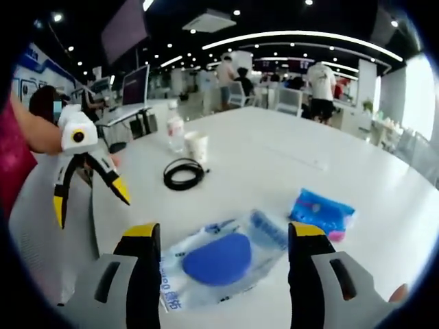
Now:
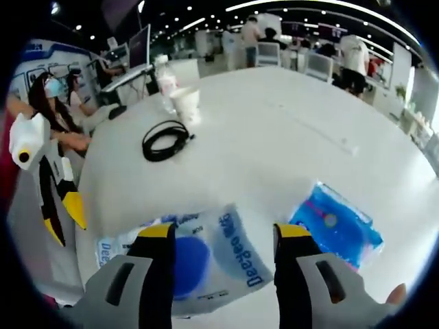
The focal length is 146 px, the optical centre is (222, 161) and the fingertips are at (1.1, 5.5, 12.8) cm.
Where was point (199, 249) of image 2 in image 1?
[240, 240]
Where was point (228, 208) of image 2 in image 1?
[253, 210]
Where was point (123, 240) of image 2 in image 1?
[175, 250]
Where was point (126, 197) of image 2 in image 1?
[162, 218]
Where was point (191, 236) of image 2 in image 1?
[232, 233]
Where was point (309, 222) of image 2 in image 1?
[302, 211]
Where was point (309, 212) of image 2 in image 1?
[301, 205]
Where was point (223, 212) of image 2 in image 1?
[251, 213]
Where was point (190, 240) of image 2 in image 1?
[231, 236]
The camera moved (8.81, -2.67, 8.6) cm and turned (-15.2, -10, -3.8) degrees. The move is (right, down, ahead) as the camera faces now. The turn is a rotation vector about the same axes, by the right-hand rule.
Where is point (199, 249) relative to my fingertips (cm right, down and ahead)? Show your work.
In image 1: (240, 240)
Lens distortion: too large to triangulate
Depth ≈ 13.6 cm
Right of the camera ≈ -2.5 cm
Down from the camera ≈ 9.5 cm
Offset = (right, down, depth) - fingertips = (-2.5, 9.5, 13.6) - (1.1, 5.5, 12.8) = (-3.6, 4.0, 0.8) cm
Would closing now pinch that exact spot? no
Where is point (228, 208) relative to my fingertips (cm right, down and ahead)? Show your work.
In image 1: (253, 210)
Lens distortion: small
Without the rotation = (253, 210) rotated by (15.2, 10, 3.8) degrees = (276, 174)
Shift in x = 276 - 228 = 48 px
Pixels from centre = 276 - 222 = 54 px
Depth = (focal length × move right - pixels from centre × move ahead) / shift = (146 × 8.81 - 54 × 8.6) / 48 = (1286.26 - 464.4) / 48 = 821.86 / 48 = 17.1 cm
Right of the camera ≈ 0.7 cm
Down from the camera ≈ 5.8 cm
Offset = (right, down, depth) - fingertips = (0.7, 5.8, 17.1) - (1.1, 5.5, 12.8) = (-0.4, 0.3, 4.3) cm
Would closing now pinch that exact spot? no
